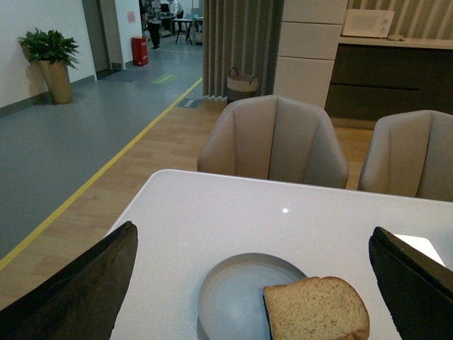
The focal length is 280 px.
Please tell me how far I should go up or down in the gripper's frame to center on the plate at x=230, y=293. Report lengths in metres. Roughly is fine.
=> 0.35 down
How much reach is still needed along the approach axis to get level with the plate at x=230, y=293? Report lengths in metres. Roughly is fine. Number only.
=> 0.24
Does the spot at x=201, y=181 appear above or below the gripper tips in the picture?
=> above
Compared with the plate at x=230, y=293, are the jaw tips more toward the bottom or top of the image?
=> top
